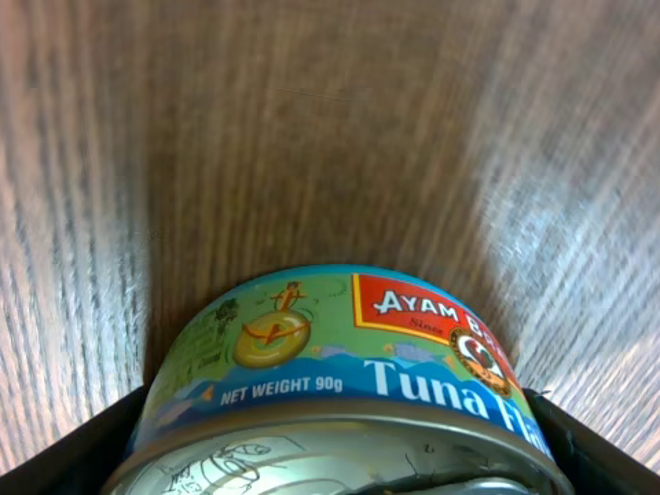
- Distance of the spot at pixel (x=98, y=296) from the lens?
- approximately 8.6 cm
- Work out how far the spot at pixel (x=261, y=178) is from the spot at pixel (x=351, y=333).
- approximately 2.9 cm
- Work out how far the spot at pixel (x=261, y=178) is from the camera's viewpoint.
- approximately 7.3 cm
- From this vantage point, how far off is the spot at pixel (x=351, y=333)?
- approximately 6.6 cm
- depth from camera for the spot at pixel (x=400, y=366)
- approximately 6.3 cm
